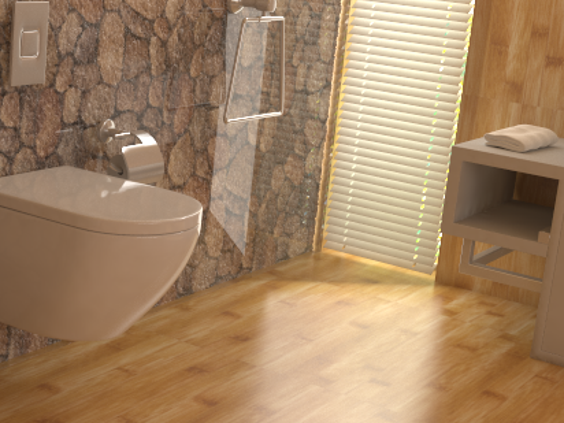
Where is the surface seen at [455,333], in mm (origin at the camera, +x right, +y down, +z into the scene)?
(522, 370, 3751)

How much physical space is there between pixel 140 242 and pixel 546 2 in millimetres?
1870

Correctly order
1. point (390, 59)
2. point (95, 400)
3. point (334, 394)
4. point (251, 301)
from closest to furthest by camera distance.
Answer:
point (95, 400)
point (334, 394)
point (251, 301)
point (390, 59)

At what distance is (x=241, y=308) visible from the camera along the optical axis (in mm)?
3748

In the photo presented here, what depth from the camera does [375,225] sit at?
4.35 meters

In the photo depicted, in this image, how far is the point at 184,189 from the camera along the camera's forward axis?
11.9ft

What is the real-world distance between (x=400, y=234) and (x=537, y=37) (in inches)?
32.9

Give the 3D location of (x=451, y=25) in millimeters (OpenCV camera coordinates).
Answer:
(559, -620, 4111)

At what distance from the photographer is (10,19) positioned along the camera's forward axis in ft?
9.24

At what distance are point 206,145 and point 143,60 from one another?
0.45 metres

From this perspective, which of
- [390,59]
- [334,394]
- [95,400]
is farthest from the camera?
[390,59]

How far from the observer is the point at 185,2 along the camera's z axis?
11.2 feet

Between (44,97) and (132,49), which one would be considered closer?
(44,97)

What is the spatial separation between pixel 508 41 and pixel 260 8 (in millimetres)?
906

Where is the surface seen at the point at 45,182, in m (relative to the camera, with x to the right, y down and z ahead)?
(-0.57, -0.07, 2.89)

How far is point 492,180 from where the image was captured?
12.7ft

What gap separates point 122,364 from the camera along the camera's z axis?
3.18 metres

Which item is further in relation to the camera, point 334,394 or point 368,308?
point 368,308

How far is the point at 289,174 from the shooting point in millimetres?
4158

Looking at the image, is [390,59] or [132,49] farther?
[390,59]

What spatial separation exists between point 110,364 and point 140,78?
30.8 inches

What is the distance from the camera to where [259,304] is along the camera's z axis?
3.81m

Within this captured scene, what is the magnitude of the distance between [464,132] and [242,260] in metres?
0.86
